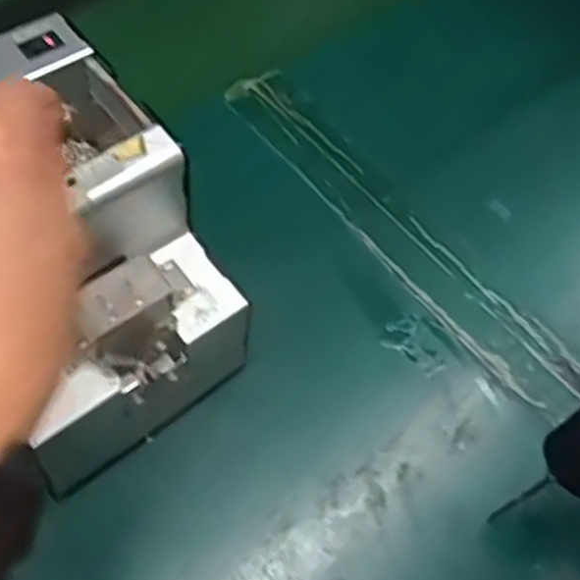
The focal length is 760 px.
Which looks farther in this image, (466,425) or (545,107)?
(545,107)

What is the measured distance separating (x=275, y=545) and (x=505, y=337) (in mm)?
187

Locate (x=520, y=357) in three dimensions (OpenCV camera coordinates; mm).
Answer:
(141, 39, 482)

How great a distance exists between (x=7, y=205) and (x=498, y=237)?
548 mm

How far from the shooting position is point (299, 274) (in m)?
0.500

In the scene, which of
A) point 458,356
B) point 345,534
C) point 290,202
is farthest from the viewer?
point 290,202

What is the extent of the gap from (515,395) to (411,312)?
7.6 centimetres

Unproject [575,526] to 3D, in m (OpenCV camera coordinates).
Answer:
(0.151, 0.122, 0.435)

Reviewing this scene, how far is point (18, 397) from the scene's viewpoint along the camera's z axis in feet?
0.691

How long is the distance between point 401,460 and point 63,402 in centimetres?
19.0

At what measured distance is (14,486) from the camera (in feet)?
0.667

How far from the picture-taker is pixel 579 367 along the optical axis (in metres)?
0.482

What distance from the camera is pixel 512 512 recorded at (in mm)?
434

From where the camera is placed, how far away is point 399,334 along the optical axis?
1.572 ft

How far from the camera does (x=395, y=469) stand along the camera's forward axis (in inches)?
17.37

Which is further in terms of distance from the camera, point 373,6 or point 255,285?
point 373,6

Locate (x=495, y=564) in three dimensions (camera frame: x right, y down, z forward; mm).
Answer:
(104, 137, 420)

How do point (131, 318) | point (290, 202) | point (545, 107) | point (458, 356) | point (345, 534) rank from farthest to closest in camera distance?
point (545, 107)
point (290, 202)
point (458, 356)
point (345, 534)
point (131, 318)

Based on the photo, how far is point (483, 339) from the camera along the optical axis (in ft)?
1.591

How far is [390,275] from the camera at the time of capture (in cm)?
50.0

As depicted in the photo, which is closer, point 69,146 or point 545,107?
point 69,146

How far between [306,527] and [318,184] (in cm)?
22.5

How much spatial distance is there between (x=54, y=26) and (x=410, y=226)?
26.8 centimetres
